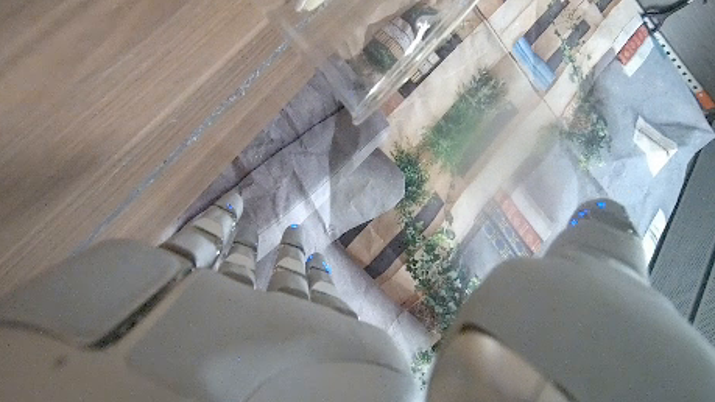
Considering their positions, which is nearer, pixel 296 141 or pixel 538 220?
pixel 296 141

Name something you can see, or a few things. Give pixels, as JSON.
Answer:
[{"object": "beaker", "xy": [354, 49]}]

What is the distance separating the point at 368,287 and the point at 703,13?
2.214 metres

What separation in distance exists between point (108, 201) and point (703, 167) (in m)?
2.513

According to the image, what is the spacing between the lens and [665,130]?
1.003 meters

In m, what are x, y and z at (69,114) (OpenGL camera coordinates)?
(-0.130, 0.036, -0.143)

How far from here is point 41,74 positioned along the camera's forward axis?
115 millimetres

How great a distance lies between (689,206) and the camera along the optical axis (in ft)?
5.903

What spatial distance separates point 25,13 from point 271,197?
0.494 m

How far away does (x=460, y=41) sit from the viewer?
0.765 m

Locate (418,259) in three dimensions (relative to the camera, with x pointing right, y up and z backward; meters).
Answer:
(0.108, -0.101, -0.658)

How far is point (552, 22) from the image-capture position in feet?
2.955

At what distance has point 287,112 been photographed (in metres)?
0.617

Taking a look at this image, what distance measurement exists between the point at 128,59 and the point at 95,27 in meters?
0.030

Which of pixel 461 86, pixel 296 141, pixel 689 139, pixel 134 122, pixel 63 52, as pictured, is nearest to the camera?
pixel 63 52

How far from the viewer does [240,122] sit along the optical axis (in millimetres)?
420

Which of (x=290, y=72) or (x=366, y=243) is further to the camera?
(x=366, y=243)

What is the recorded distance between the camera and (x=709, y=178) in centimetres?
184.4
